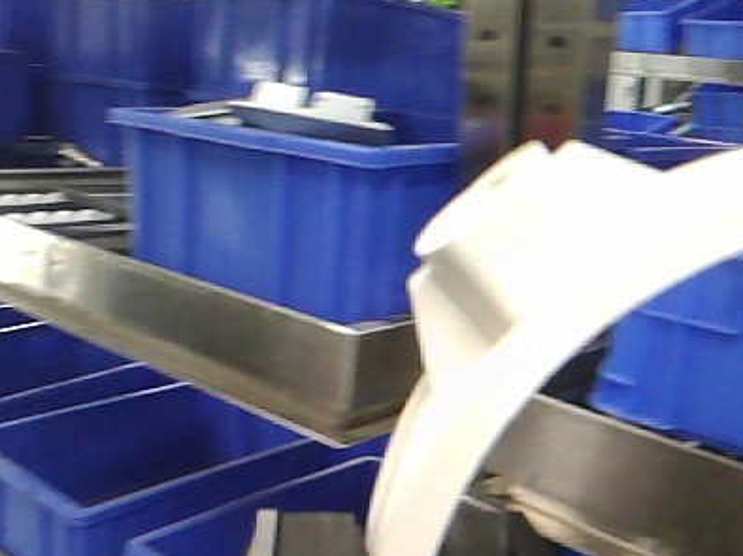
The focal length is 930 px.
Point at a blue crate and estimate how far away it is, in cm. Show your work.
Pixel: (300, 223)
Edges: (284, 305), (286, 135)
Size in pixels = sqrt((286 - 284)**2 + (305 - 135)**2) = 170 px
Real size ~ 14.8 cm
Depth = focal length * real size / size in pixels = 930 * 14.8 / 170 = 81.0 cm
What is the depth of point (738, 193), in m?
0.090
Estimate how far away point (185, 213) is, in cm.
87.4
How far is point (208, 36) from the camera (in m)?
1.238
